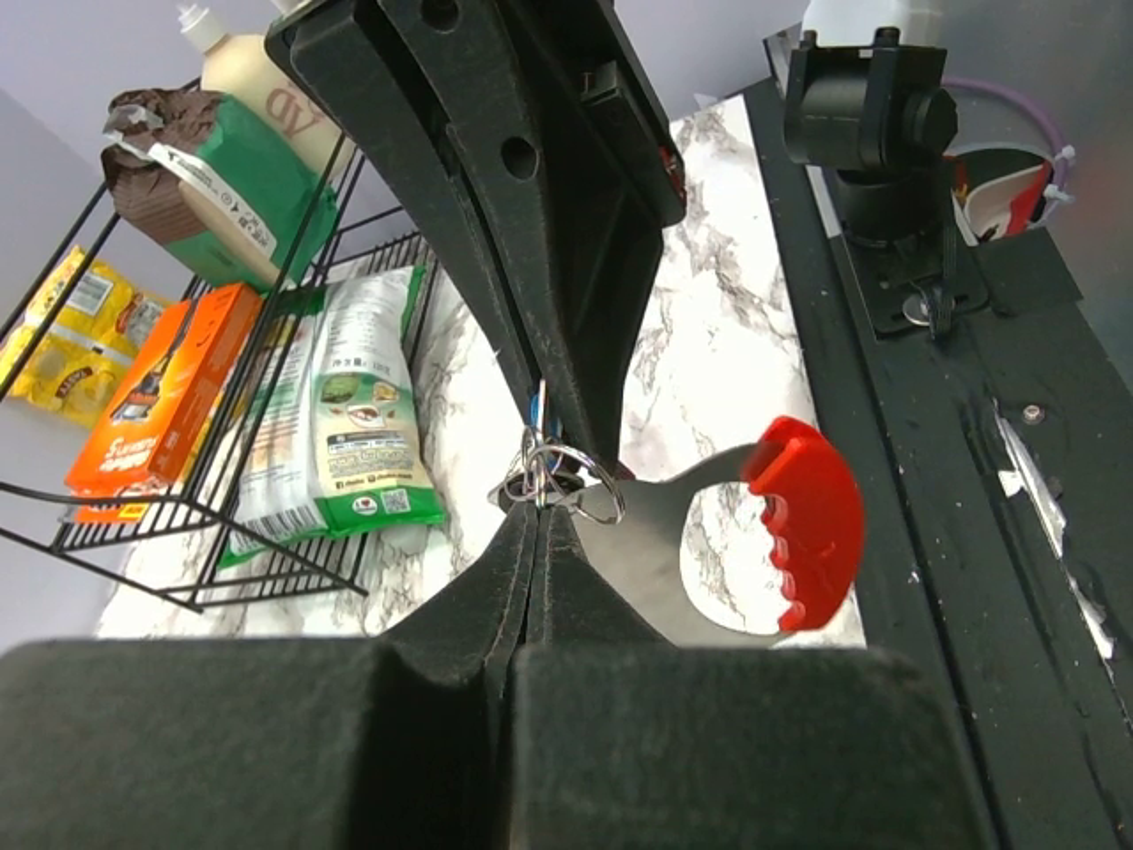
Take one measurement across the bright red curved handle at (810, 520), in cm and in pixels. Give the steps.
Actual span ≈ 2.4 cm
Edge pixels: (769, 530), (862, 508)
Span in the image = √((862 − 769)² + (530 − 508)²) = 96 px
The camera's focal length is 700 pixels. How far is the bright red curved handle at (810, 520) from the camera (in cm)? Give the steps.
Distance from the camera = focal length × actual span / span in the image = 700 × 2.4 / 96 = 17.5 cm
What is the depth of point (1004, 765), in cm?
31.3
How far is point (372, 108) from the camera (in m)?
0.157
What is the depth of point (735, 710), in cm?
3.1
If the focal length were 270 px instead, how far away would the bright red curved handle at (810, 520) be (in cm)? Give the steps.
Distance from the camera = focal length × actual span / span in the image = 270 × 2.4 / 96 = 6.8 cm
